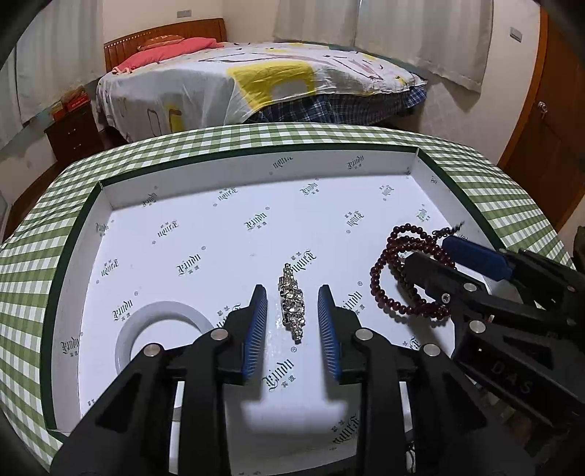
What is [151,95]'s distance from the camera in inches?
18.35

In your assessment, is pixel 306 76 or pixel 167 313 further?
pixel 306 76

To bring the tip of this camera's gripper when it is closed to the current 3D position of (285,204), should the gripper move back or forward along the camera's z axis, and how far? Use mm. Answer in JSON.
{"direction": "forward", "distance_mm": 49}

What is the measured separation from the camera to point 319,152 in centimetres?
19.0

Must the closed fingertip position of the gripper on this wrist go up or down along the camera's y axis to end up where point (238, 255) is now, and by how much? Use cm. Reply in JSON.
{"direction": "up", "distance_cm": 2.2}

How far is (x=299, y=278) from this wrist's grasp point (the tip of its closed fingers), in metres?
0.013

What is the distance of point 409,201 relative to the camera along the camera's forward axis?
0.194 meters

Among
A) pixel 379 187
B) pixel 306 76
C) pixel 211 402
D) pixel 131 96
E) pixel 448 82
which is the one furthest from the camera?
pixel 448 82

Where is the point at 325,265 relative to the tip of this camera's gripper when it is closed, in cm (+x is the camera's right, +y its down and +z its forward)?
(2.2, -1.6, 1.5)

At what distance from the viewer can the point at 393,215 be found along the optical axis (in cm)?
18.0

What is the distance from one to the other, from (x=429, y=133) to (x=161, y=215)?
5.541 feet

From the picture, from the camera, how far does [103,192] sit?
0.151 metres

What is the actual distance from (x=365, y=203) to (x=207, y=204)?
13.4cm

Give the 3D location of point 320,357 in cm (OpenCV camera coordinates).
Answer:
(1.5, 6.5, 10.8)

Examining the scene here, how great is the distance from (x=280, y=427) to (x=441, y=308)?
11.8 cm

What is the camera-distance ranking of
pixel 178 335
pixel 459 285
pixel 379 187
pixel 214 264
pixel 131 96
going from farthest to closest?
1. pixel 131 96
2. pixel 379 187
3. pixel 214 264
4. pixel 178 335
5. pixel 459 285

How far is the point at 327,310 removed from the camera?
0.319 feet

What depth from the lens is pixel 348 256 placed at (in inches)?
5.95

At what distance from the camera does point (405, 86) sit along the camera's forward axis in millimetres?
867

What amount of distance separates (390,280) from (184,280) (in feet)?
0.446

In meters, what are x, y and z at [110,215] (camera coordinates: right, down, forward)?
(-0.175, -0.020, 0.164)

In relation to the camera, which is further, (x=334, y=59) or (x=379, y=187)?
(x=334, y=59)

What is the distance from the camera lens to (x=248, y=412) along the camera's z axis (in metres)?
0.086

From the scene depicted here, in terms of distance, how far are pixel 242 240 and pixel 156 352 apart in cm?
10.3

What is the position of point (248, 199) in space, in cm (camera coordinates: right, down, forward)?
(-3.7, -3.1, 18.2)

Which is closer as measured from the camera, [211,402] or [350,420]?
[211,402]

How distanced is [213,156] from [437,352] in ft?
0.629
